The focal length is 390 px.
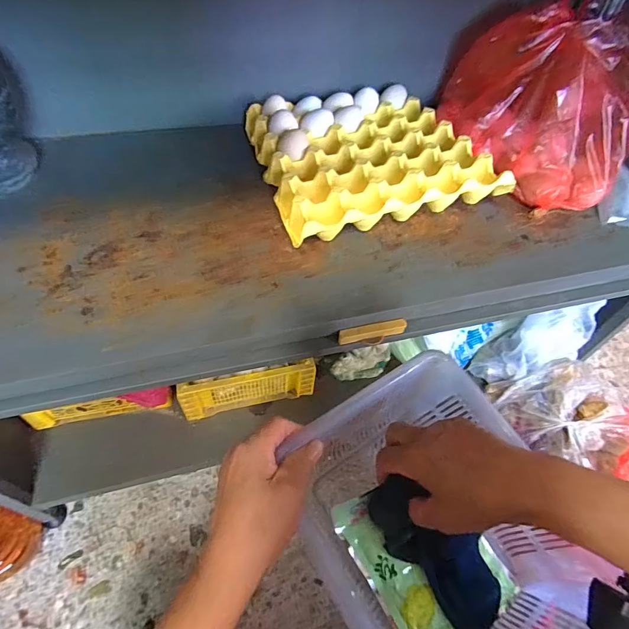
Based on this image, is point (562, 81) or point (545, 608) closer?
point (545, 608)

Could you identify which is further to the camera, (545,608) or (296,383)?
(296,383)

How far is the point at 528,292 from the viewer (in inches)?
19.53

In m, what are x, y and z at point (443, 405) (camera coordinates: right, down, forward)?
(0.126, 0.089, 0.386)

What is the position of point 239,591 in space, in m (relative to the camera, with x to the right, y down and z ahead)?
(-0.045, 0.167, 0.237)

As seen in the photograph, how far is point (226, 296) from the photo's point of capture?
429mm

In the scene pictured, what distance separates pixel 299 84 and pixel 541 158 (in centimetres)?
41.5

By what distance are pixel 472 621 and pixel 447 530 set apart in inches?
4.36

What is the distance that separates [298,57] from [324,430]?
627 millimetres

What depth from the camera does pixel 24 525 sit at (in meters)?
0.600

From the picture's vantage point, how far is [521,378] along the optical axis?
690mm

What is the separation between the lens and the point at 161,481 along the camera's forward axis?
709 millimetres

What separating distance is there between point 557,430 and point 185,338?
1.944 feet

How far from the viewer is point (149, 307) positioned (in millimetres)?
411

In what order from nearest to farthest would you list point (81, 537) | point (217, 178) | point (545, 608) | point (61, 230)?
1. point (545, 608)
2. point (61, 230)
3. point (217, 178)
4. point (81, 537)

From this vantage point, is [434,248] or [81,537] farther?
[81,537]

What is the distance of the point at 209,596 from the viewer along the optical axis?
230mm

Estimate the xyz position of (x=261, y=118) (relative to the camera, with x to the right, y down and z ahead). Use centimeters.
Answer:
(-7.7, -28.4, 57.1)

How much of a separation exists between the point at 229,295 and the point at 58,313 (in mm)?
169

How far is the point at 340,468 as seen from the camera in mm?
386

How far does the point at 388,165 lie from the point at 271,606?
67.0 centimetres

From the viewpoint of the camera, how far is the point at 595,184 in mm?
535

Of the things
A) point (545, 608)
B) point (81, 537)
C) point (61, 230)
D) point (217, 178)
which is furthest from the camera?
point (81, 537)
